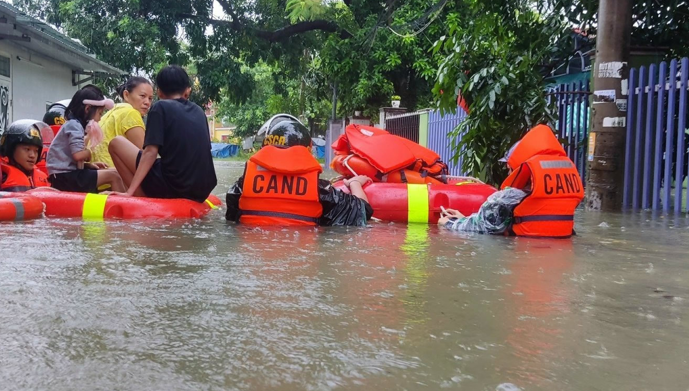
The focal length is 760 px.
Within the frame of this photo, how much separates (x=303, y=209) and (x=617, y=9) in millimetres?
4315

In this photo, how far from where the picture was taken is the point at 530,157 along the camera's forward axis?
19.5 feet

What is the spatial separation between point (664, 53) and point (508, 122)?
113 inches

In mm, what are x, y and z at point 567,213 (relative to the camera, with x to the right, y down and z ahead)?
(1715, 142, 6016)

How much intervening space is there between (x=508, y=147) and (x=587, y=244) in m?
3.83

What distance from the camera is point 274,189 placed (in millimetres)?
6247

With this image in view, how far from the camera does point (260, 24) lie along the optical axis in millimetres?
22720

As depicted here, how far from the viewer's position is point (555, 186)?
5890 mm

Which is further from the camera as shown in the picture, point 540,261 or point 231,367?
point 540,261

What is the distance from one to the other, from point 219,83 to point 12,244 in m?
18.8

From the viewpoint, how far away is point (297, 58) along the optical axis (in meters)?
23.6

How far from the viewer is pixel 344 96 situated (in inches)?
890

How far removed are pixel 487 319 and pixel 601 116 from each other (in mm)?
6067

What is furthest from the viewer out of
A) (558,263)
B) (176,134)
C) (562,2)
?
(562,2)

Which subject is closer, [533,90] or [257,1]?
[533,90]

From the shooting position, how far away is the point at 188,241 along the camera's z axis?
5.02 m

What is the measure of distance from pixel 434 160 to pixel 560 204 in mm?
2447

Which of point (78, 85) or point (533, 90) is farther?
point (78, 85)

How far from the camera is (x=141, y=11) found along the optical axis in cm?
2182

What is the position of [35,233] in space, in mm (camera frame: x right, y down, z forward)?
(-2149, 262, 5127)

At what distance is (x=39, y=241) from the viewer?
4.70m

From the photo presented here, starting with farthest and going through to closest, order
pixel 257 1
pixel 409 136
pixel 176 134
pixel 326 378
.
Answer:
pixel 257 1 → pixel 409 136 → pixel 176 134 → pixel 326 378

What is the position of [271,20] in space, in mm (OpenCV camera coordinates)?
(-2182, -5222, 22528)
